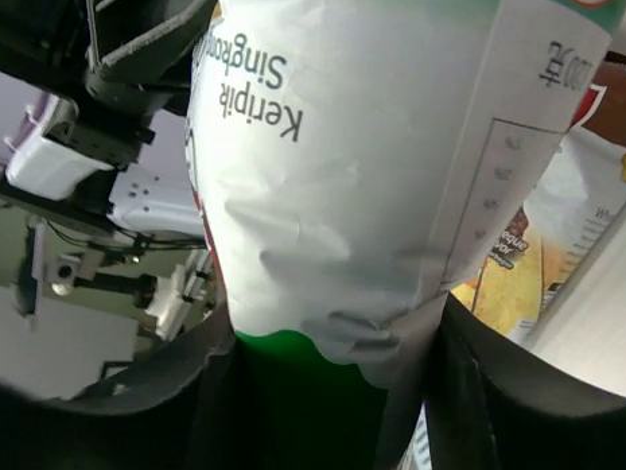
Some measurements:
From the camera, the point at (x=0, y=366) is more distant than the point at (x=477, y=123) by 2402 millimetres.
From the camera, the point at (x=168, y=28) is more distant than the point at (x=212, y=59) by 91 millimetres.
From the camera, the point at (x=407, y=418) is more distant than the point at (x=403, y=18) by 41 millimetres.
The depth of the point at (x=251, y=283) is 92 millimetres.
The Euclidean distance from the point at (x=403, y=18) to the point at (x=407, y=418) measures 80 millimetres.
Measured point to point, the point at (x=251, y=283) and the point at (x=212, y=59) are 38 millimetres apart.
